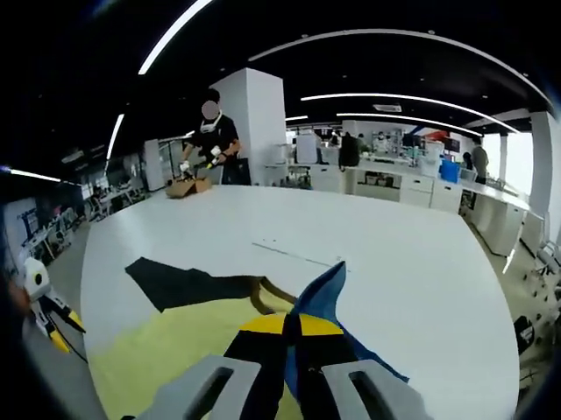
Question: i need the depth for pixel (257, 266)
(in mm)
Answer: 434

Question: Need to know if pixel (145, 215) is further from the camera than the person seen at (209, 144).
Answer: No

Question: Give me the range from the camera to the blue sleeve seen at (320, 293). (in mm)
Answer: 133

Question: Which object has the greater depth, pixel (158, 325) or pixel (416, 220)?
Answer: pixel (416, 220)

